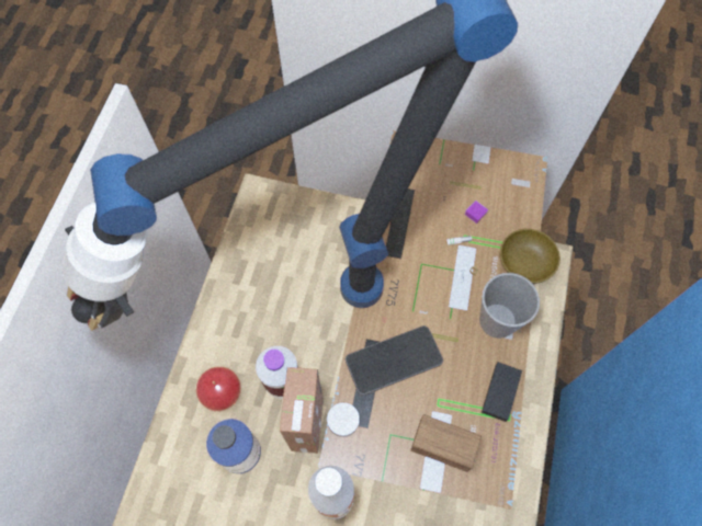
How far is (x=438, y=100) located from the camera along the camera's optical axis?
65.5 centimetres

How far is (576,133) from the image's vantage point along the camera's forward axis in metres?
1.28

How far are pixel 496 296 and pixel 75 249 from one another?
0.65 meters

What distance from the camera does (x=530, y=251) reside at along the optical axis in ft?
3.74

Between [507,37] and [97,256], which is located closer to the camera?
[507,37]

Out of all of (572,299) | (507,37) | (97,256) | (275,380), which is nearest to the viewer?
(507,37)

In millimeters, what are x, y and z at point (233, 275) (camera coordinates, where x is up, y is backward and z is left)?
(-22, -1127, 203)

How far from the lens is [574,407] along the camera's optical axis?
1760 millimetres

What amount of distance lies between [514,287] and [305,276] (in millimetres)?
350

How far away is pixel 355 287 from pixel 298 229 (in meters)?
0.17

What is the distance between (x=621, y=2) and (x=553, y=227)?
1225 mm

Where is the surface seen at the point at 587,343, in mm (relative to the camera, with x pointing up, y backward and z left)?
(-246, -1991, -720)

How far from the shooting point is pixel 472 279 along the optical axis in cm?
112.2

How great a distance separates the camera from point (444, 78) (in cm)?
63.0

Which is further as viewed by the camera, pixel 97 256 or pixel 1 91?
pixel 1 91

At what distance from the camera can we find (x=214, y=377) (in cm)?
99.0

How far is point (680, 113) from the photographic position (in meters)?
2.34
